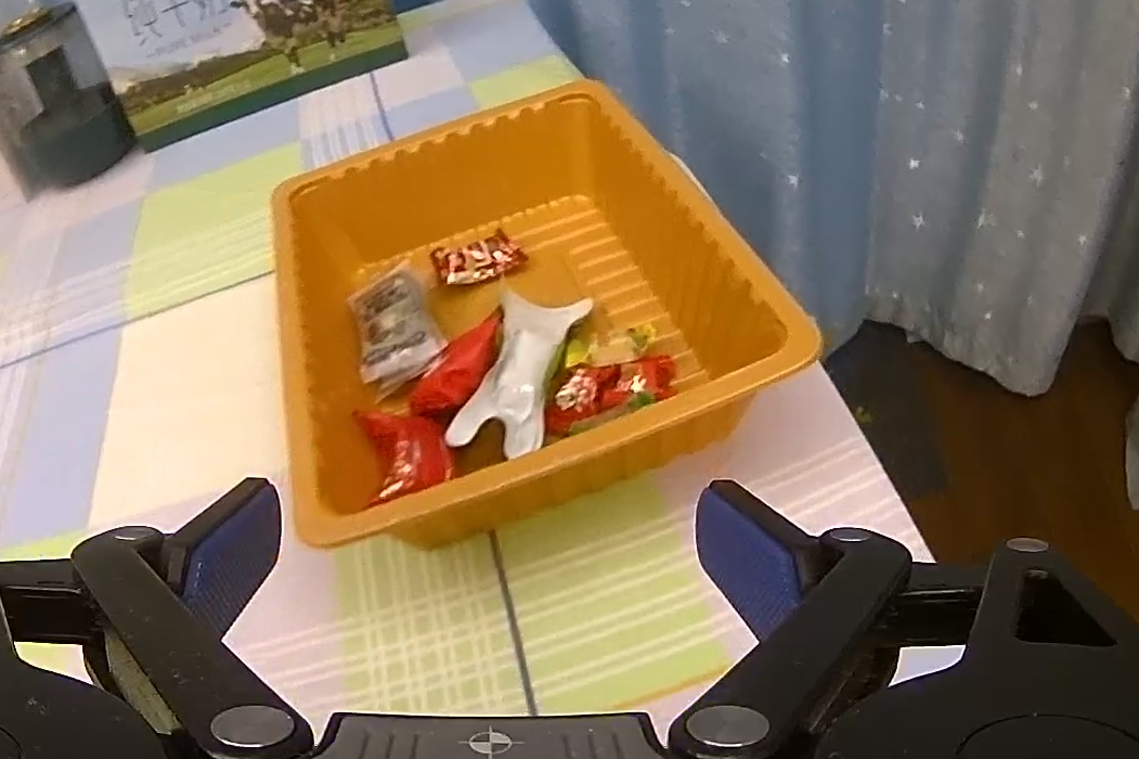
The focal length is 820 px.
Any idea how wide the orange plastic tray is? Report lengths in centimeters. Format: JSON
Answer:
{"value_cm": 21.8}
